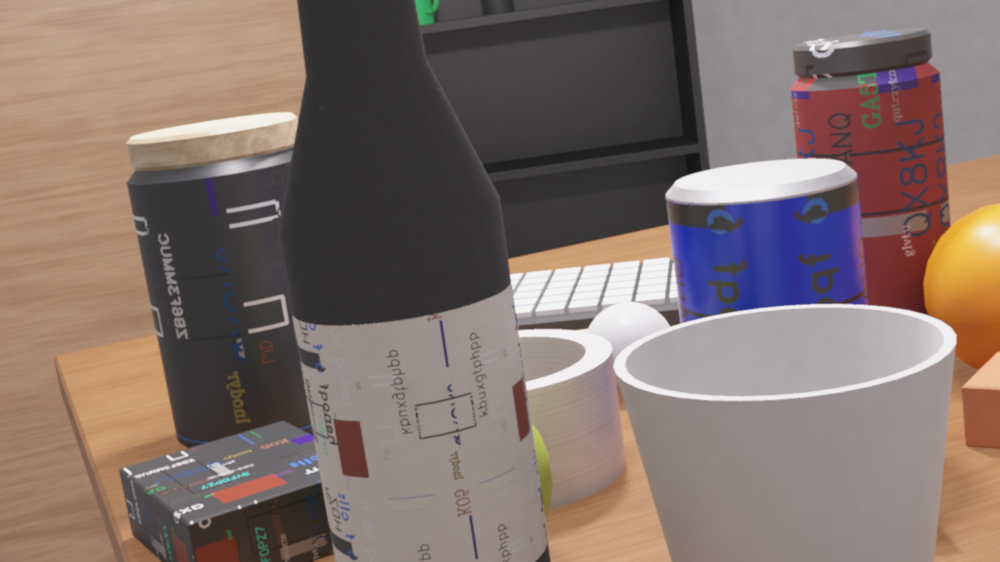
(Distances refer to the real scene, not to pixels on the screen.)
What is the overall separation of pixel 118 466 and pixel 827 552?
1.316ft

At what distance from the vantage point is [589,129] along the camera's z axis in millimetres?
2642

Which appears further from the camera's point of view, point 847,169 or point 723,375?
point 847,169

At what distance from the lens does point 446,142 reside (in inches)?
13.46

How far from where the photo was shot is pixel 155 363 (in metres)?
0.840

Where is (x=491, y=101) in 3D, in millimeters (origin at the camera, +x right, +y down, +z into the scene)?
(-18, -353, 2625)

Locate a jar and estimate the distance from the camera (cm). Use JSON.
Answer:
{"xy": [219, 272], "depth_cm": 60.0}

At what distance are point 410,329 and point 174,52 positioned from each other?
1392 millimetres

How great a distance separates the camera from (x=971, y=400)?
505mm

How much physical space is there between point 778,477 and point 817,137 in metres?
0.313

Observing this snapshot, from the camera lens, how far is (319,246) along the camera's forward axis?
336 millimetres

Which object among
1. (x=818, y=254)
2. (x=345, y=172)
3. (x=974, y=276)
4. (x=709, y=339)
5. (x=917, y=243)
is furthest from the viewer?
(x=917, y=243)

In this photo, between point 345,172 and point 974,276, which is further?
point 974,276

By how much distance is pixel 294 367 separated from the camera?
61.7cm

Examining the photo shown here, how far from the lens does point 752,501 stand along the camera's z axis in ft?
1.102

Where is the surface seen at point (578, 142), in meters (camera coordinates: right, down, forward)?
(0.155, -0.274, 2.646)

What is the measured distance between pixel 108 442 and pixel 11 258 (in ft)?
3.309

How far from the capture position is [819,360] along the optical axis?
0.404 metres
